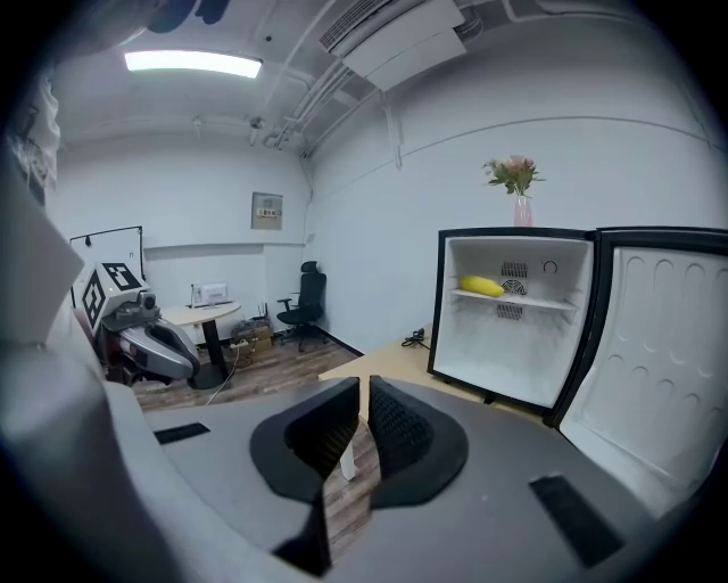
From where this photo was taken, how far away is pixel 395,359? 0.68 metres.
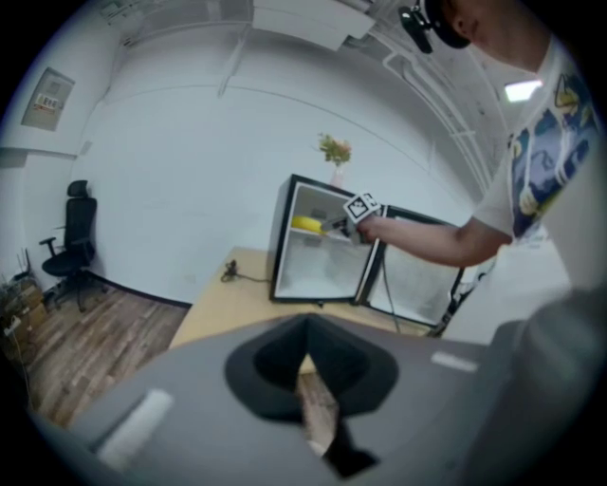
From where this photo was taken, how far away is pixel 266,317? 0.46 metres.
